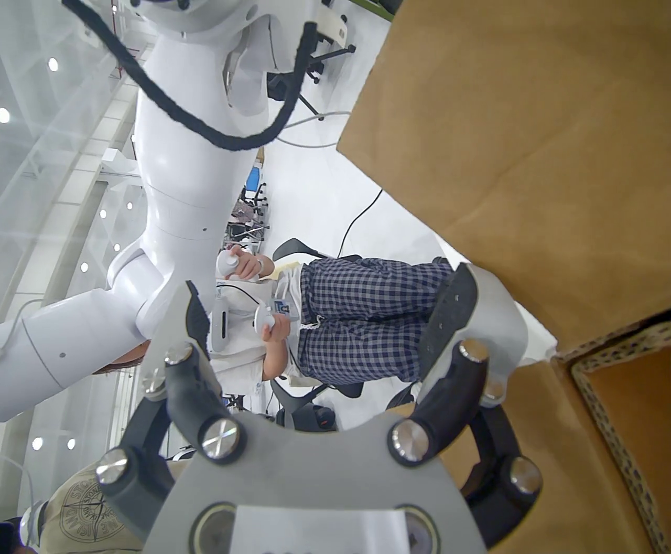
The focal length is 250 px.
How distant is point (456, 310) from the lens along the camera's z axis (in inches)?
3.38

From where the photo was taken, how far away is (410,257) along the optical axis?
1.13 meters

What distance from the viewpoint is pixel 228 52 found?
152 mm

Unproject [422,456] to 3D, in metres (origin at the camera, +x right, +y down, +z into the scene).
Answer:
(0.021, 0.041, 0.052)

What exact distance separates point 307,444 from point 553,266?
9.6 centimetres

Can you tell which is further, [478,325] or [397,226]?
[397,226]

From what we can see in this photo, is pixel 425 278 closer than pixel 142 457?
No

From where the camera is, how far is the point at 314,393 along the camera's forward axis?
33.74 inches

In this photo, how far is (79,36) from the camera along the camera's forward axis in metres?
3.52

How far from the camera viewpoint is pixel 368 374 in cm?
62.2

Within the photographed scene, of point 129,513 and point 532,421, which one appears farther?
point 532,421

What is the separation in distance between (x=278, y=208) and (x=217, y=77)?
310.0 centimetres

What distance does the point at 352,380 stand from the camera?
0.69 metres

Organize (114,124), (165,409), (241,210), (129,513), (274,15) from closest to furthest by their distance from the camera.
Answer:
(129,513) < (165,409) < (274,15) < (241,210) < (114,124)

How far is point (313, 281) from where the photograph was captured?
75.0cm

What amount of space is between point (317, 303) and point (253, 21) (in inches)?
25.53

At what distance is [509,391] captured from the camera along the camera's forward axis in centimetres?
9.8

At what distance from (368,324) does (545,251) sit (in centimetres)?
60.8

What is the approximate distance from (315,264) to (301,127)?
7.335 feet

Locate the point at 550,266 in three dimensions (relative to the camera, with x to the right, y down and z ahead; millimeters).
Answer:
(78, 0, 82)

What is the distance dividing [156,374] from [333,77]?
2313 mm

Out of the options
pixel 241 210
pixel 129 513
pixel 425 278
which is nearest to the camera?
pixel 129 513

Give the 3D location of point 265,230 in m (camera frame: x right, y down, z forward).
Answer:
(-0.879, -0.524, 3.538)
